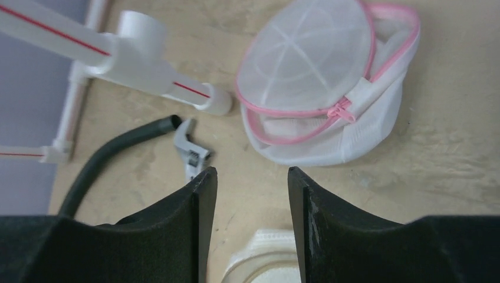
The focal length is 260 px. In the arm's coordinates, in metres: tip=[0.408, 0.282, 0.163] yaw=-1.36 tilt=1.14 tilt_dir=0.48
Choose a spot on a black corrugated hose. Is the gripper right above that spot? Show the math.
Black corrugated hose: pixel (160, 127)
Going straight down, the gripper lands at: (322, 179)
Offset right in the picture: about -0.226 m
Offset up in the picture: about 0.080 m
Picture right, in the arm's axes = (cos(yaw), sin(yaw)) = (cos(-1.36), sin(-1.36)) = (0.209, -0.978)
Picture up, in the arm's axes = (-sin(yaw), cos(yaw)) = (0.978, 0.209)
Move = offset right * picture right + offset up * picture up = -0.226 * (0.209, -0.978) + 0.080 * (0.978, 0.209) = (0.031, 0.238) m
Target = tip + move = (0.408, 0.282) + (0.031, 0.238) = (0.439, 0.520) m
Length of the move = sqrt(0.031^2 + 0.238^2) = 0.240 m
Lined up (within 0.02 m)? 0.240 >= 0.02, so no
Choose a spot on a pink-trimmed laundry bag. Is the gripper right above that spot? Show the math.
Pink-trimmed laundry bag: pixel (330, 53)
Going straight down, the gripper lands at: (322, 179)
Offset right in the picture: about 0.026 m
Offset up in the picture: about 0.118 m
Picture right, in the arm's axes = (cos(yaw), sin(yaw)) = (cos(-1.36), sin(-1.36)) = (0.209, -0.978)
Picture up, in the arm's axes = (-sin(yaw), cos(yaw)) = (0.978, 0.209)
Move = offset right * picture right + offset up * picture up = 0.026 * (0.209, -0.978) + 0.118 * (0.978, 0.209) = (0.121, -0.001) m
Target = tip + move = (0.408, 0.282) + (0.121, -0.001) = (0.529, 0.281) m
Length of the move = sqrt(0.121^2 + (-0.001)^2) = 0.121 m
Lined up (within 0.02 m)? 0.121 >= 0.02, so no
